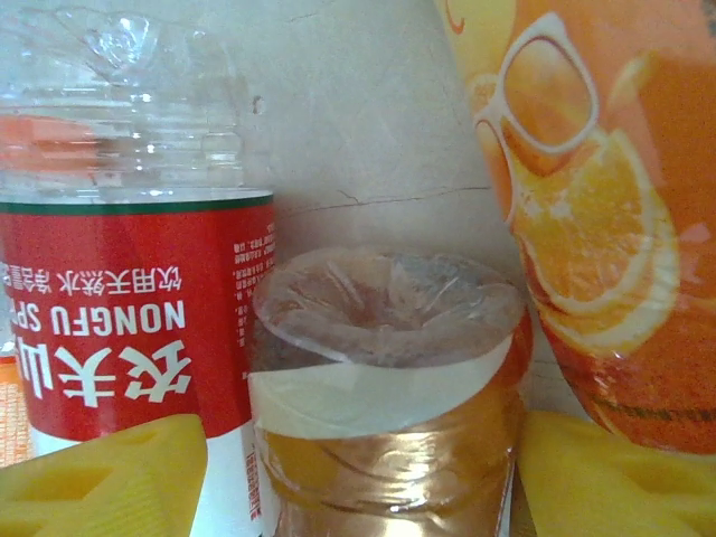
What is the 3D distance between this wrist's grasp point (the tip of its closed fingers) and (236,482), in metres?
0.032

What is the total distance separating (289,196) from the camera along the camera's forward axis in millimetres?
133

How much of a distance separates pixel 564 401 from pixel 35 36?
20.5 centimetres

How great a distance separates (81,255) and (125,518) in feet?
0.153

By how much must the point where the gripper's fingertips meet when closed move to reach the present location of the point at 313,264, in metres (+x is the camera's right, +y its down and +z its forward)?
(-0.010, -0.036, 0.003)

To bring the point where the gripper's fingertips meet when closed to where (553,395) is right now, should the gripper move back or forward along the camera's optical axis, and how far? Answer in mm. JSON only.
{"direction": "forward", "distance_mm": 26}

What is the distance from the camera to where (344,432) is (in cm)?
6.7

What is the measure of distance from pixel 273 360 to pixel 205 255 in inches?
1.18

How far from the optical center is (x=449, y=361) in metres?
0.066

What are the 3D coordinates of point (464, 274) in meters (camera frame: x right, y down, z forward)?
(0.024, 0.001, 0.094)

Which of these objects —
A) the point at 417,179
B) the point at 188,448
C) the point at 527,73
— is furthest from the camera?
the point at 417,179

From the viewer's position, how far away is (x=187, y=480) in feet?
0.278

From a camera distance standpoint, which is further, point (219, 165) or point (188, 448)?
point (219, 165)

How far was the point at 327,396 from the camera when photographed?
0.221ft

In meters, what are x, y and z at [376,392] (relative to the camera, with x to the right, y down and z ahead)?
(0.004, 0.018, 0.065)

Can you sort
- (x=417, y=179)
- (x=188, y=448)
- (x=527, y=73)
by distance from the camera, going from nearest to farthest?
1. (x=527, y=73)
2. (x=188, y=448)
3. (x=417, y=179)

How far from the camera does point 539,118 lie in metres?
0.063

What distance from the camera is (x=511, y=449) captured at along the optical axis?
0.273ft

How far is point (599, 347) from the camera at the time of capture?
0.067 m

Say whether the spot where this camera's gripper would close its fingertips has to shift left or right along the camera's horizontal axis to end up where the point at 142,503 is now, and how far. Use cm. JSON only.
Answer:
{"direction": "left", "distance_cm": 3.5}

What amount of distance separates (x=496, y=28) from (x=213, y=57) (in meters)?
0.097

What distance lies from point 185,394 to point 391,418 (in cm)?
4.9

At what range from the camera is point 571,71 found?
0.057 meters

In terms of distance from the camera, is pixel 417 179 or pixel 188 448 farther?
pixel 417 179

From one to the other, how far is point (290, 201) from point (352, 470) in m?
0.085

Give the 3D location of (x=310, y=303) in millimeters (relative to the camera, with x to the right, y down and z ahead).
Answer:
(-8, 6, 83)

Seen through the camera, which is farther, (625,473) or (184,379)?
(184,379)
